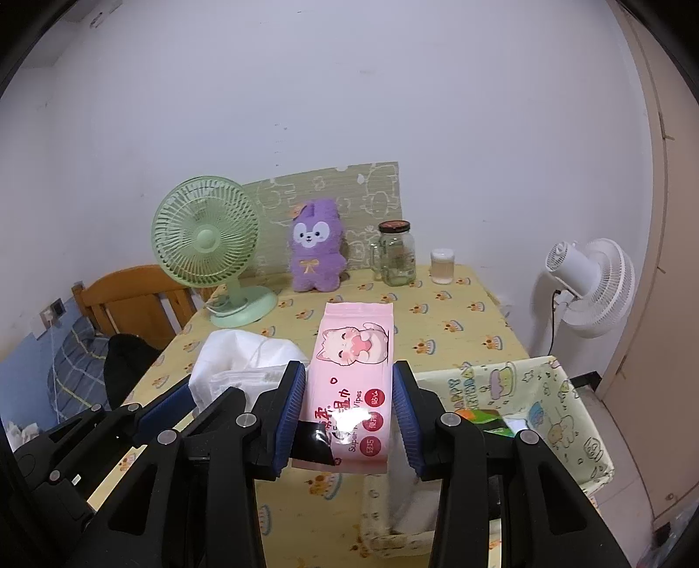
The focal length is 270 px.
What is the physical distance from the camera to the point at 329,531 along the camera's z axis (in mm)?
188

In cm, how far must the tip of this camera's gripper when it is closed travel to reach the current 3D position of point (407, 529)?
17.1

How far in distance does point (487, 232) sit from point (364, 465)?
2.339ft

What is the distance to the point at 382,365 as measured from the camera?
0.393 feet

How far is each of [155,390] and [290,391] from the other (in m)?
0.453

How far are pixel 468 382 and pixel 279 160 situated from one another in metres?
0.638

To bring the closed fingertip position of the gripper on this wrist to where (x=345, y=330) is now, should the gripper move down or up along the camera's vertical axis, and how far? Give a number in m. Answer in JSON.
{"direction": "up", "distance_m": 0.021}

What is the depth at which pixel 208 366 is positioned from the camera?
13.5 centimetres

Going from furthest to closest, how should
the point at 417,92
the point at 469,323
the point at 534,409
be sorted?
the point at 417,92 > the point at 469,323 > the point at 534,409

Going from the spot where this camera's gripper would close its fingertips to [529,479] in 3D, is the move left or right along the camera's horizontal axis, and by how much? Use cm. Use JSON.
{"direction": "right", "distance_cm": 4.7}

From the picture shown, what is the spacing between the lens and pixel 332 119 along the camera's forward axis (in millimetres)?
545

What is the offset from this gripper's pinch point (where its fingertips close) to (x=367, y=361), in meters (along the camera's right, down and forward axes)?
(0.008, -0.009, -0.007)

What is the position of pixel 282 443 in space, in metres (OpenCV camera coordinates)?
(-0.020, 0.045, 0.074)

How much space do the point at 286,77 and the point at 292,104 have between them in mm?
85

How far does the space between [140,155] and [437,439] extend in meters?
0.987

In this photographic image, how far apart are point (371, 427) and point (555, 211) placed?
83.4 centimetres

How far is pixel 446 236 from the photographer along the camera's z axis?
0.668 m

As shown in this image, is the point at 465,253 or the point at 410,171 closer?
the point at 410,171

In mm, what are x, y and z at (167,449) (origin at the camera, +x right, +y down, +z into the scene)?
(-53, 44, 57)

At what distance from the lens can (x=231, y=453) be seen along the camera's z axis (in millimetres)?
61

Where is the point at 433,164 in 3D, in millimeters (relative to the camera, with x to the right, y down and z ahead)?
(212, -338, 581)

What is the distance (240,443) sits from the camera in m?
0.066

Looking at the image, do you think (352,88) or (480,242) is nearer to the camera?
(352,88)

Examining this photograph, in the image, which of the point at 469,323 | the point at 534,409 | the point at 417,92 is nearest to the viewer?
the point at 534,409

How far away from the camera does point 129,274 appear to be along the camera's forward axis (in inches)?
29.60

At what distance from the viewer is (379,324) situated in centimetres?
13.8
